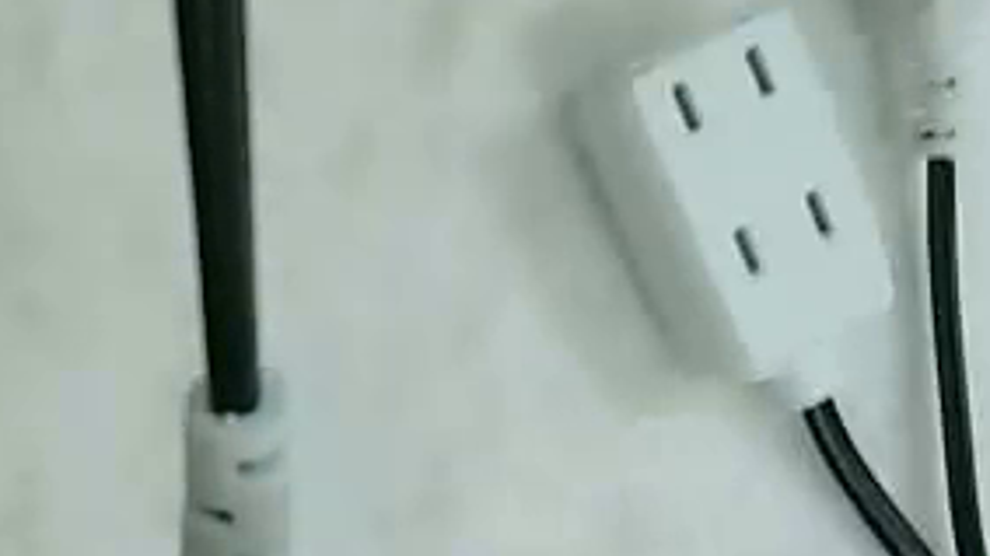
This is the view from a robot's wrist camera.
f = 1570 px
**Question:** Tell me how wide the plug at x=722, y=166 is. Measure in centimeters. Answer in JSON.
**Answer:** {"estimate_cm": 3.3}

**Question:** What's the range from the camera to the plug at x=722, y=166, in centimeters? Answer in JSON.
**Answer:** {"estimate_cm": 21.7}

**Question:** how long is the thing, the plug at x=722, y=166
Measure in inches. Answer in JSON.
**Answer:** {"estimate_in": 2.2}

